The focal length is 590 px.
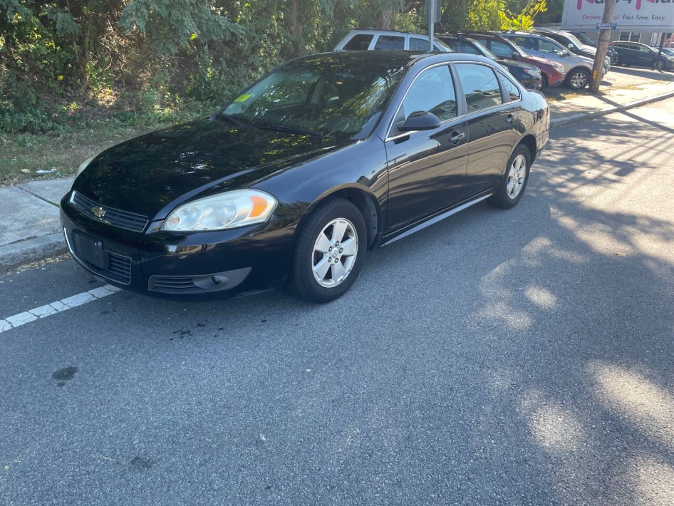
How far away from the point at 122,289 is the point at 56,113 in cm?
635

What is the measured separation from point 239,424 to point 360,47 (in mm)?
11037

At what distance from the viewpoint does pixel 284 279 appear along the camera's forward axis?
375 cm

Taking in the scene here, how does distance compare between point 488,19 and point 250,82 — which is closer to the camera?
point 250,82

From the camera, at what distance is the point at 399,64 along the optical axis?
15.7 feet

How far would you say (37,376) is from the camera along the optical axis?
317 cm

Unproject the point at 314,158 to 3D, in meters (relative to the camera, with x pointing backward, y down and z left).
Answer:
(-3.89, -0.62, 0.15)

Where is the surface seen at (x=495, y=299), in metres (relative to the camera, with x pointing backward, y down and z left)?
(-4.27, 0.33, -1.14)

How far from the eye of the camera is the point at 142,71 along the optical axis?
11031 mm

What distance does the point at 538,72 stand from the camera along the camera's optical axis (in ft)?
49.7

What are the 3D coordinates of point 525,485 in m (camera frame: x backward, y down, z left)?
(-2.57, 1.00, -0.81)

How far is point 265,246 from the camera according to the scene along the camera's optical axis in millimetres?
3557

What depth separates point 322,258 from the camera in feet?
13.0

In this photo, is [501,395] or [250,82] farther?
[250,82]

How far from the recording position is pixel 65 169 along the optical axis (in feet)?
21.8

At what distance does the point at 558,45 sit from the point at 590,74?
143cm

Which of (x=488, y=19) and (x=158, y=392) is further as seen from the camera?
(x=488, y=19)

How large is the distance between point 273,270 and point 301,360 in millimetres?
592

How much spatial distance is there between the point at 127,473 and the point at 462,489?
4.67 feet

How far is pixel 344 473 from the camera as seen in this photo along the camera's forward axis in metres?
2.58

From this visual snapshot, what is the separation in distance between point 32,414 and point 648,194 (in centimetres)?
695

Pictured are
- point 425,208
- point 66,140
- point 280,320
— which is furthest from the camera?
point 66,140

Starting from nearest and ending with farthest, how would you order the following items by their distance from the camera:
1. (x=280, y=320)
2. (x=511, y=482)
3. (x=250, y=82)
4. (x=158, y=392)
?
(x=511, y=482) → (x=158, y=392) → (x=280, y=320) → (x=250, y=82)
